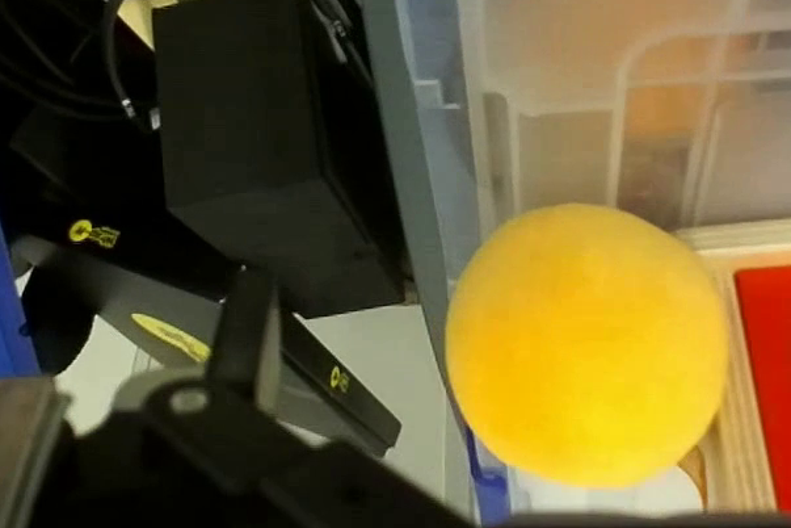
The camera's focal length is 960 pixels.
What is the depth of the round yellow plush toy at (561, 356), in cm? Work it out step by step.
Actual span: about 6.3 cm
Edge pixels: (444, 354), (729, 360)
Span in pixels = sqrt((729 - 444)^2 + (360 - 354)^2) = 285 px
Depth = focal length * actual span / span in pixels = 960 * 6.3 / 285 = 21.2 cm
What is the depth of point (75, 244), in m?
0.431
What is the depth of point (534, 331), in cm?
20.8
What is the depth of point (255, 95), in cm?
33.8
